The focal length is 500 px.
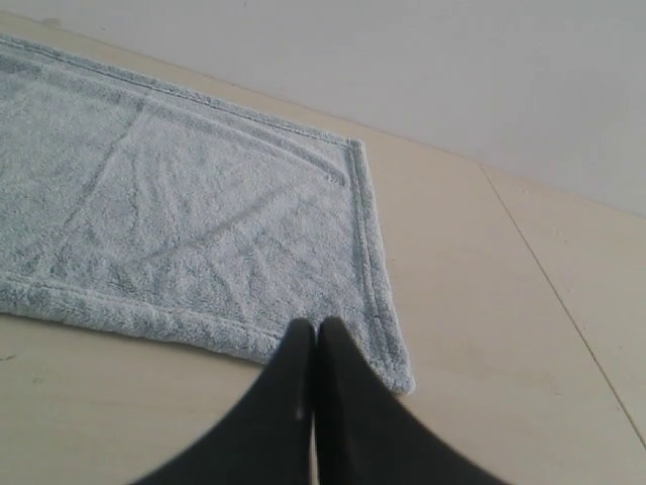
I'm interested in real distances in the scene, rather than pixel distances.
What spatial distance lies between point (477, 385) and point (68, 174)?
35.5cm

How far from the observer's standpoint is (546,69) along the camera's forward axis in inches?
24.83

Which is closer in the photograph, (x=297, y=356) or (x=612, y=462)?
(x=297, y=356)

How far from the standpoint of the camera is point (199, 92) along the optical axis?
57.5 centimetres

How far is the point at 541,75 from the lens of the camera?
0.636 meters

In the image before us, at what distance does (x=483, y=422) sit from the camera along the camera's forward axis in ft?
1.146

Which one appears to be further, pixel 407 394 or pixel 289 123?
pixel 289 123

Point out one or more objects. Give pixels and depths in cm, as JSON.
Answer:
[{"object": "towel", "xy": [183, 221], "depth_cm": 39.8}]

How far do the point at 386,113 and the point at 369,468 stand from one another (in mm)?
647

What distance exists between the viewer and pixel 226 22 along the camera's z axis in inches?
23.73

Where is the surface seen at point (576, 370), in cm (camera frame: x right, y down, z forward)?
(21.9, 12.8, 43.2)

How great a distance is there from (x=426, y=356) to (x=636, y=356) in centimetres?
24.5

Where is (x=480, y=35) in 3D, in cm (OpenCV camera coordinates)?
(19.3, -22.5, 60.7)

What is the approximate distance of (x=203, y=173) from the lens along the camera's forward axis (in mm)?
458

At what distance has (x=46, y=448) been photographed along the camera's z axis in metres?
0.241

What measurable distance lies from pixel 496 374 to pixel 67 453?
11.78 inches

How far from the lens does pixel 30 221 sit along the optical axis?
1.125ft

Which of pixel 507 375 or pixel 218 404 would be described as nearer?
pixel 218 404
